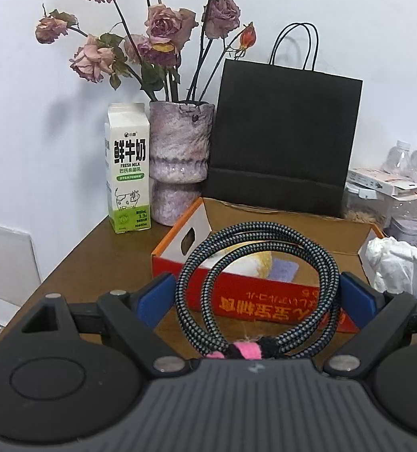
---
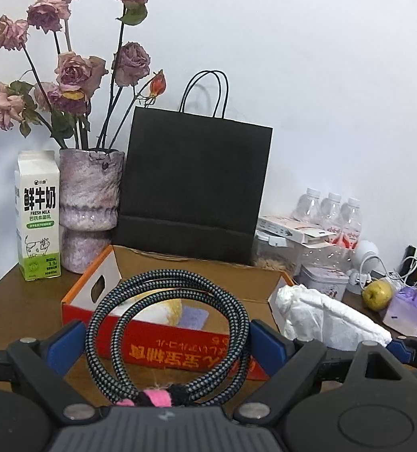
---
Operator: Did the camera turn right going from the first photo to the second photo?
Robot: yes
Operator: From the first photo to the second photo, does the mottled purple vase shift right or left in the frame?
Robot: left
